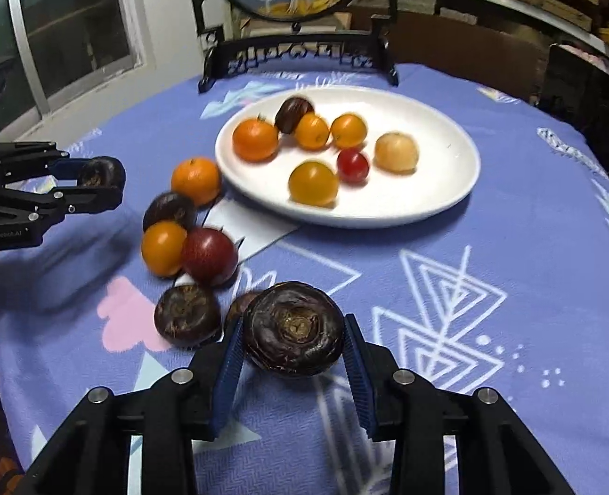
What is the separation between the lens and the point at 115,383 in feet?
0.450

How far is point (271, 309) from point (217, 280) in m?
0.077

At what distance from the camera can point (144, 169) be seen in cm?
30.2

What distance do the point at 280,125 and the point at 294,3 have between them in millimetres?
377

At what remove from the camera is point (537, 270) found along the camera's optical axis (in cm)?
17.7

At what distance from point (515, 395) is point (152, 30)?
1.639 m

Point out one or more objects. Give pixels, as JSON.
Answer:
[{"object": "window", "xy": [57, 22]}]

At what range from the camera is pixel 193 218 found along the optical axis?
0.706 ft

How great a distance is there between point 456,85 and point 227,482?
0.693m

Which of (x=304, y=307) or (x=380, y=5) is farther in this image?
(x=380, y=5)

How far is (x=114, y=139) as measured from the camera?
38.1 centimetres

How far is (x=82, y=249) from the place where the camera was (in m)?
0.218

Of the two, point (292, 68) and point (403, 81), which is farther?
point (292, 68)

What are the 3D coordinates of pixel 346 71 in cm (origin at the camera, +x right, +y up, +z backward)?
(9.2, 36.9, -52.6)

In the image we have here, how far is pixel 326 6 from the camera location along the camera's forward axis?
41.4cm

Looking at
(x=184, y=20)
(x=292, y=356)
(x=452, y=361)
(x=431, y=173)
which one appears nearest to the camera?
(x=292, y=356)

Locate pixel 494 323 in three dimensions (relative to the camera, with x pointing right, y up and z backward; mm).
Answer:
(125, -49, -155)

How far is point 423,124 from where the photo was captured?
0.301 metres
